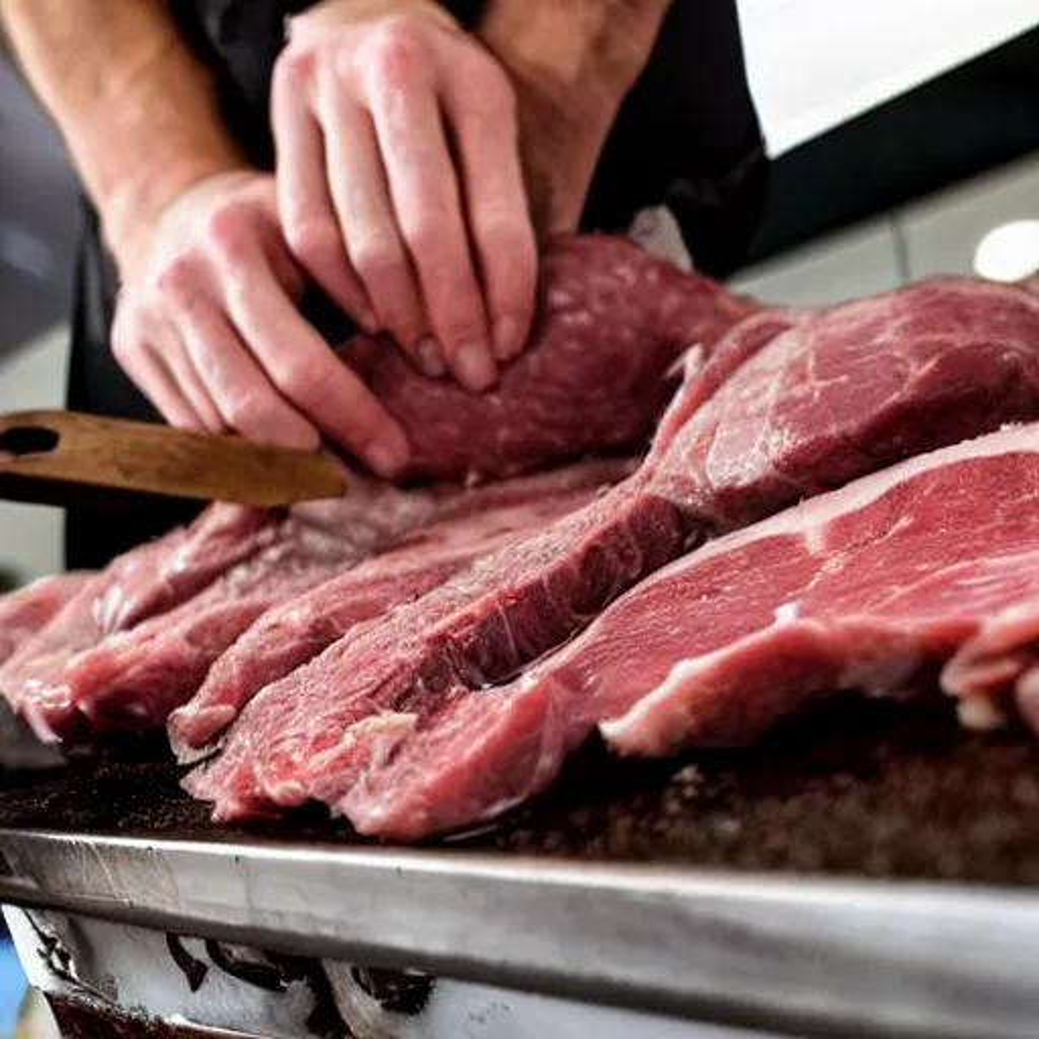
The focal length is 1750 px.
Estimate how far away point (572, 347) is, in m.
0.586
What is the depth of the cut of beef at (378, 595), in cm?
48.0
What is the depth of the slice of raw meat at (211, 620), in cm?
53.2
